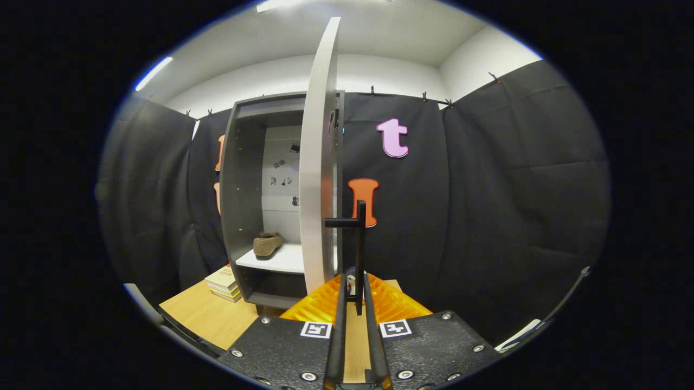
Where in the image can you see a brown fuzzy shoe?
(267, 244)

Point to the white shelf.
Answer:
(284, 261)

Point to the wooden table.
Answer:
(206, 317)

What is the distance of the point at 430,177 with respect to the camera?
648 mm

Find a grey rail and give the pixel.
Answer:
(143, 305)

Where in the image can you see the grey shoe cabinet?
(239,189)

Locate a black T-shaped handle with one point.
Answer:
[359, 239]
